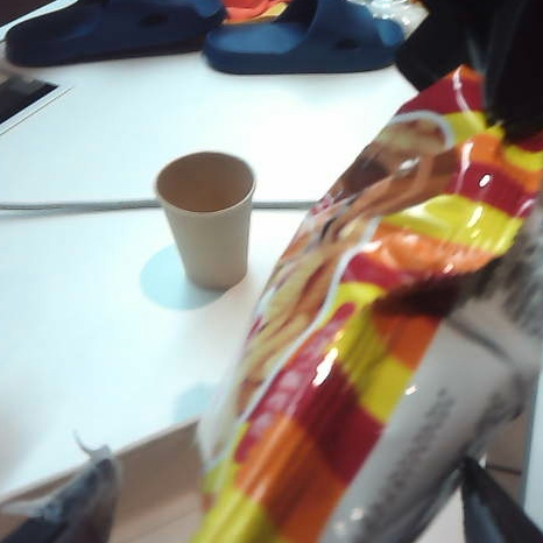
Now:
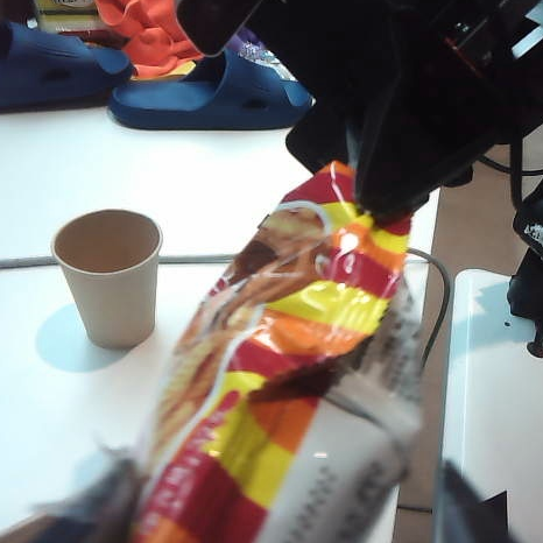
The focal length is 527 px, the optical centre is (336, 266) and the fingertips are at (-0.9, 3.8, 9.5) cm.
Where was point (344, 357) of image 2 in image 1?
[470, 276]
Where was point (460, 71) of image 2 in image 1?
out of view
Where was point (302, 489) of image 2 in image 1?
[420, 409]
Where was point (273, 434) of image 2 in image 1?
[392, 349]
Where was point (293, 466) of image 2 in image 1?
[412, 384]
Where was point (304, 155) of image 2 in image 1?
[415, 72]
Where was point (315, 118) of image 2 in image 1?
[429, 29]
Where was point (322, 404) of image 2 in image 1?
[443, 326]
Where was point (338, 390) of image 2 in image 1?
[461, 313]
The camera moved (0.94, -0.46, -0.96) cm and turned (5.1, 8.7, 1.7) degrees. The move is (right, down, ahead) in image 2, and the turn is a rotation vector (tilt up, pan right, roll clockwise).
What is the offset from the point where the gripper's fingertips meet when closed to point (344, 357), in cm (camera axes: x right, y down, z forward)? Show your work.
Same point in image 1: (470, 276)
Lens distortion: small
Corrected for the turn = (470, 276) rotated by (-5.1, -8.7, -1.7) degrees = (389, 320)
Disparity in x = 389 − 344 = 45 px
Pixels from centre = 389 − 336 = 53 px
Depth = (focal length × move right − pixels from centre × move ahead) ÷ disparity = (527 × 0.94 − 53 × (-0.96)) ÷ 45 = (495.38 − (-50.88)) ÷ 45 = 546.26 ÷ 45 = 12.1 cm
Right of the camera = (x − centre x) × depth ÷ focal length = (344 − 336) × 12.1 ÷ 527 = 0.2 cm
Down from the camera = (y − centre y) × depth ÷ focal length = (357 − 266) × 12.1 ÷ 527 = 2.1 cm
From the fingertips = (right, down, depth) − fingertips = (0.2, 2.1, 12.1) − (-0.9, 3.8, 9.5) = (1.1, -1.7, 2.6) cm
Between the fingers? no
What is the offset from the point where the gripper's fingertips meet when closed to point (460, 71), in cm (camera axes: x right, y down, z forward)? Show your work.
Same point in image 1: out of view, so can't triangulate
Depth by eye ≈ 19.3 cm
Right of the camera = (x − centre x) × depth ÷ focal length = (460 − 336) × 19.3 ÷ 527 = 4.5 cm
Down from the camera = (y − centre y) × depth ÷ focal length = (71 − 266) × 19.3 ÷ 527 = -7.1 cm
From the fingertips = (right, down, depth) − fingertips = (4.5, -7.1, 19.3) − (-0.9, 3.8, 9.5) = (5.4, -10.9, 9.8) cm
Between the fingers? no
